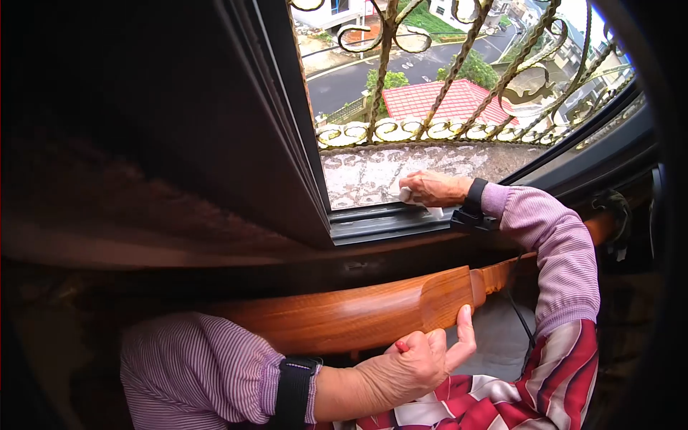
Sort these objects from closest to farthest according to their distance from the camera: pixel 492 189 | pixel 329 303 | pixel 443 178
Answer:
pixel 329 303 → pixel 492 189 → pixel 443 178

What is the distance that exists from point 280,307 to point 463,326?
0.550ft

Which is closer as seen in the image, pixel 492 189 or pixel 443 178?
pixel 492 189

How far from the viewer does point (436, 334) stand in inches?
6.13

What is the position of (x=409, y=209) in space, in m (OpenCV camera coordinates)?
(0.173, -0.025, 0.470)

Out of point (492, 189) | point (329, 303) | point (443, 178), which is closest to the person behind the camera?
point (329, 303)

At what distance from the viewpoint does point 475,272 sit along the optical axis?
8.22 inches

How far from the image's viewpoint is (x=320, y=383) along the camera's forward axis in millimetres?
127

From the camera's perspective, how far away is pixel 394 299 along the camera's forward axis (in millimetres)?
168

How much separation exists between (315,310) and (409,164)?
0.426 m

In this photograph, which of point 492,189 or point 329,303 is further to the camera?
point 492,189

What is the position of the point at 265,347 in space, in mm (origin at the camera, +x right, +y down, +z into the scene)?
(-50, 96, 140)

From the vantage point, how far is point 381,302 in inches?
6.62

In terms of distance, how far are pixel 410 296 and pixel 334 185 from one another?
352 millimetres

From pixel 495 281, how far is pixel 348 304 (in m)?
0.270

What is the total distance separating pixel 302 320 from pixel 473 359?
2.342 ft

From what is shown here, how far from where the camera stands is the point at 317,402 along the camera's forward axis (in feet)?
0.383

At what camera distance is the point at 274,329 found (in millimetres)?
163

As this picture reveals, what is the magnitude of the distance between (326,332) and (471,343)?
130mm

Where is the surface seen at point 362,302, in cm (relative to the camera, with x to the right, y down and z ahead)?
(2.5, 6.7, 17.1)

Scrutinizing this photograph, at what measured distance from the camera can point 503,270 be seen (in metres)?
0.275

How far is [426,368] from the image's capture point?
0.122 metres
